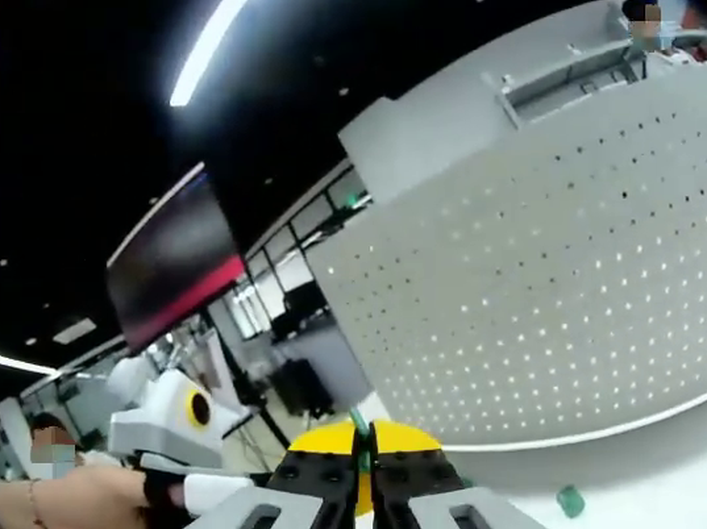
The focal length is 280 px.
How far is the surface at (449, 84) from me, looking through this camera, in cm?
232.2 cm.
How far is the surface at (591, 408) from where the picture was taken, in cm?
20.5 cm.
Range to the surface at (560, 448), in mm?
227 mm.
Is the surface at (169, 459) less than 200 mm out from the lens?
Yes.
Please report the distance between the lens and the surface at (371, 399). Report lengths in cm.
67.2 cm.
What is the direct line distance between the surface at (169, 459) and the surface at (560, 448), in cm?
41.5 cm.
